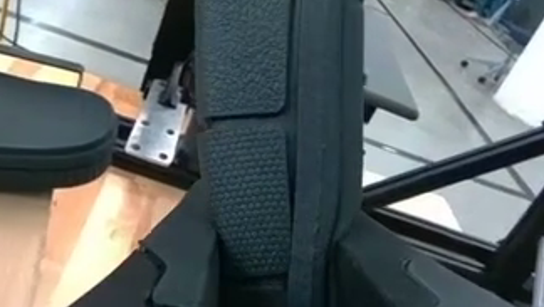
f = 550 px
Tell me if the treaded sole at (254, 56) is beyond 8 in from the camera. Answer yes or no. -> no
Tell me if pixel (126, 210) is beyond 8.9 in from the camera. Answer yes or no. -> yes
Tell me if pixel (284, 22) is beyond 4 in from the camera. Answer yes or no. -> no
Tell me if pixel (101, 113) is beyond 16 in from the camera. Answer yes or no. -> no
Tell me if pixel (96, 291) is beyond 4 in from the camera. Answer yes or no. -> no
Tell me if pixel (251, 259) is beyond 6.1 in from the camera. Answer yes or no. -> no
